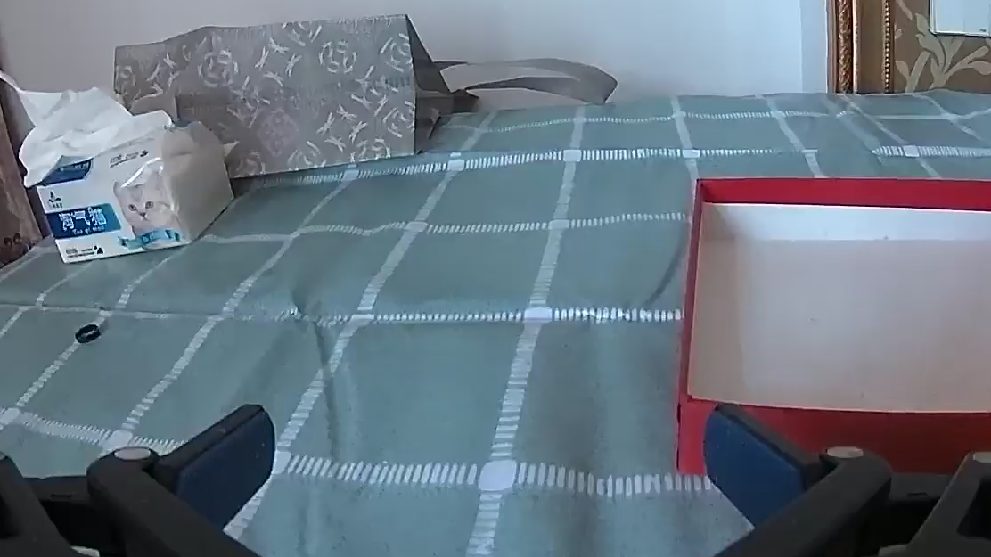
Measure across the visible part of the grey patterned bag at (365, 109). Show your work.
Actual span ≈ 11.3 cm
Opposite edges: (360, 19), (369, 159)
Span in the image = √((369 − 360)² + (159 − 19)²) = 140 px
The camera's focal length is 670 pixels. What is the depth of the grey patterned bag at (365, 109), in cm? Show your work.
Distance from the camera = focal length × actual span ÷ span in the image = 670 × 11.3 ÷ 140 = 54.1 cm
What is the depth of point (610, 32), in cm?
76.1
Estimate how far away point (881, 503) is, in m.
0.080
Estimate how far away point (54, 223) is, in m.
0.443
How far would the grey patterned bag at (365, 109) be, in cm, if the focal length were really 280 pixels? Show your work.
Distance from the camera = focal length × actual span ÷ span in the image = 280 × 11.3 ÷ 140 = 22.6 cm
